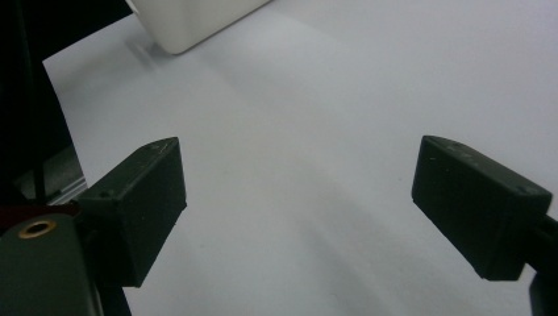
Next, the distance between the point at (124, 208) and the bin seen at (198, 20). Answer: Around 347mm.
nearer the camera? the point at (407, 57) or the bin seen at (198, 20) Answer: The point at (407, 57).
Looking from the camera, how much further away is the point at (453, 40) than the point at (236, 175)? Answer: Around 40mm.
Estimate depth: the point at (492, 194). Answer: Around 71mm.
